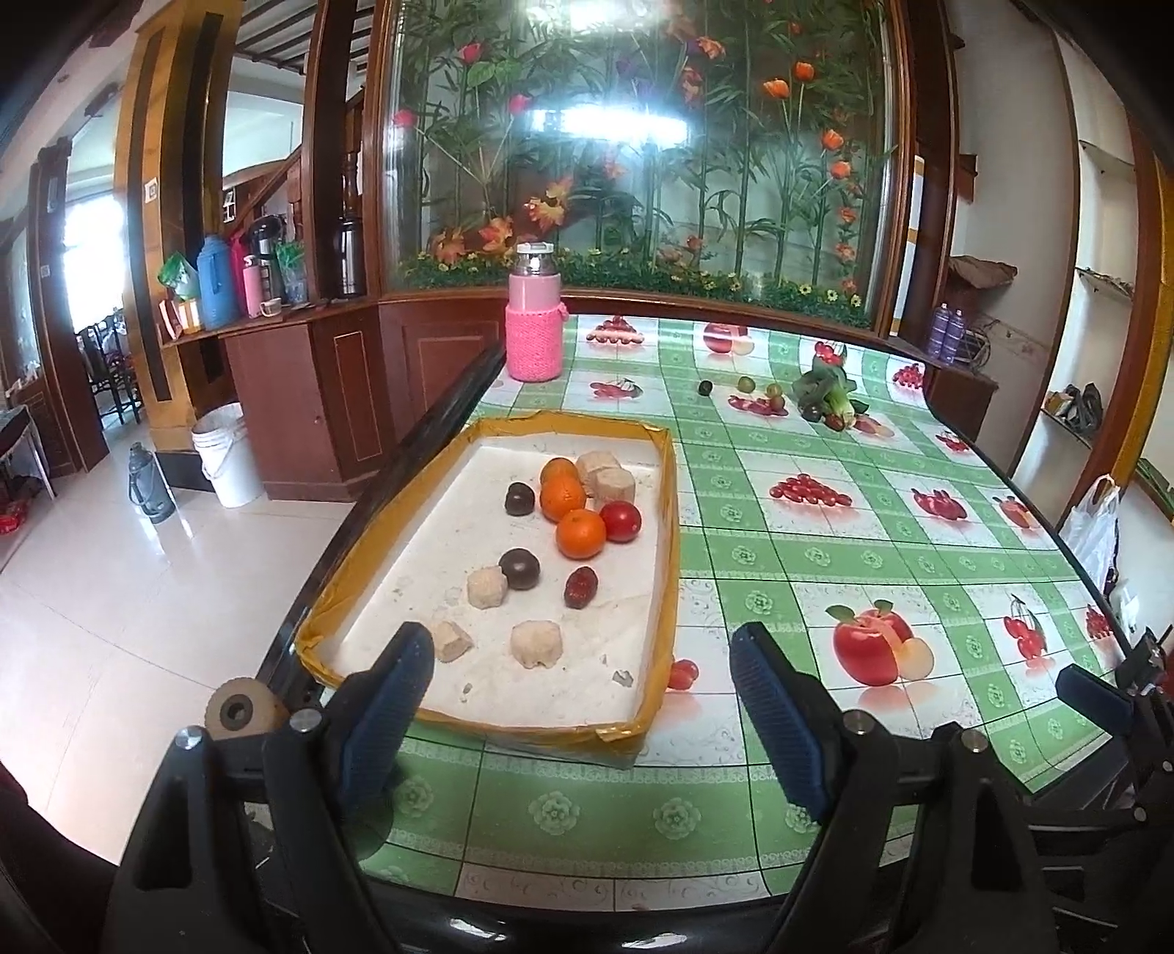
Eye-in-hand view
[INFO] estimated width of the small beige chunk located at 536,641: 0.028 m.
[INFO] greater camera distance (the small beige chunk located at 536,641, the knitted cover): The knitted cover.
